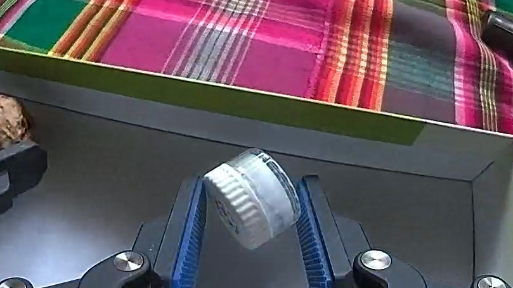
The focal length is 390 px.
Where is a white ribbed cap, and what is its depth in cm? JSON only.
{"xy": [252, 205], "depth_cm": 10.1}
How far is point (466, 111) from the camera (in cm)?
16.2
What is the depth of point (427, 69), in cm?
17.5
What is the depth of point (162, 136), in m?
0.150
